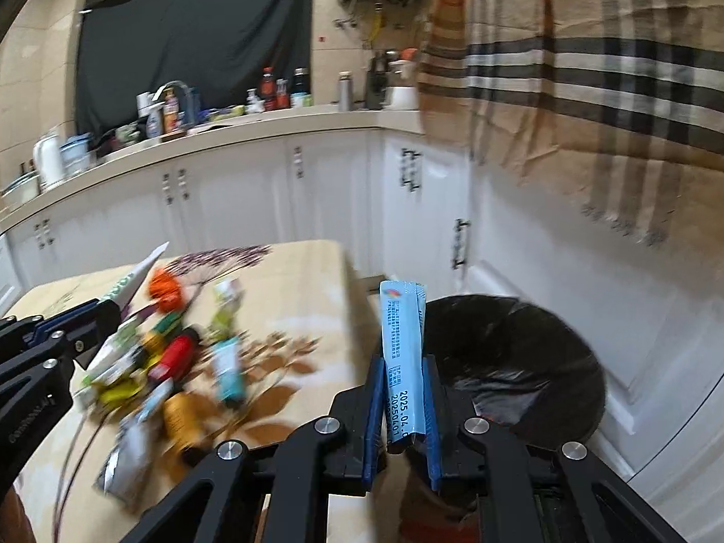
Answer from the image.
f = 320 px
The range from the camera to the teal tube near (228, 362) is 20.7 cm.
The estimated depth of the black trash bin near (531, 336) from the camera is 41.9 cm.
To grasp the light blue flat packet near (403, 336), the gripper must open about 1.4 cm.
Out of the red bottle near (177, 357) and the light blue flat packet near (403, 336), closest to the camera is the light blue flat packet.
